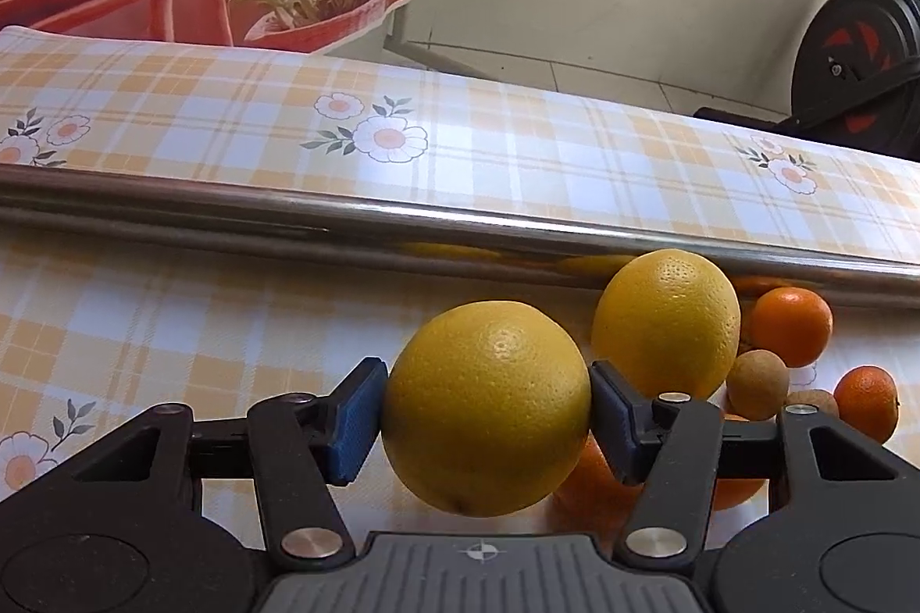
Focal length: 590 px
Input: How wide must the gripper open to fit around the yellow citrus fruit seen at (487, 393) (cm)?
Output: about 4.5 cm
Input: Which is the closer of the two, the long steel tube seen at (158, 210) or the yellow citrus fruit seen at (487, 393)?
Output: the yellow citrus fruit
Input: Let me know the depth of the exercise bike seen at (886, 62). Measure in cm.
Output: about 95.1 cm
